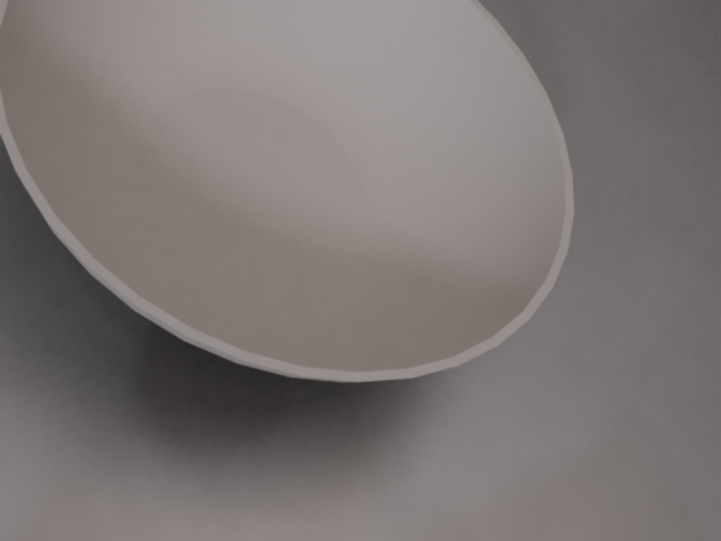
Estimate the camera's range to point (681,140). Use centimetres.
57.2 centimetres

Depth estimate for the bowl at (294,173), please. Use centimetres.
47.7 centimetres

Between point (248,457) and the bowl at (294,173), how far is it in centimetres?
10.6 centimetres

